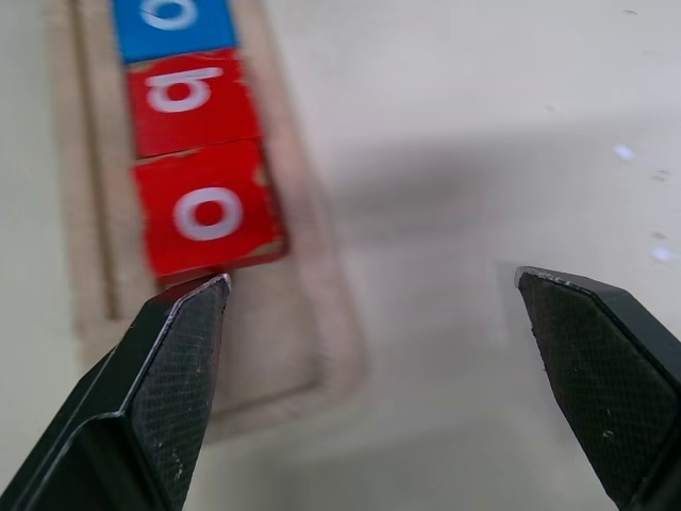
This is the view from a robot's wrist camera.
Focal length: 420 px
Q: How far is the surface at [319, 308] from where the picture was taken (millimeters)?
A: Roughly 102 millimeters from the viewpoint.
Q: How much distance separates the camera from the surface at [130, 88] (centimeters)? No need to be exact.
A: About 11 centimeters.
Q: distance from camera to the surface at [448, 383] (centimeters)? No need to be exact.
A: The depth is 10 centimeters.
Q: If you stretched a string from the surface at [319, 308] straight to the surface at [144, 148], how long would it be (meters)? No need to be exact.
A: 0.06 meters
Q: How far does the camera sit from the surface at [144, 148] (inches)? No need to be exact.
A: That's 4 inches.
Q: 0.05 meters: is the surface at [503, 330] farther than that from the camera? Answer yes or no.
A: yes
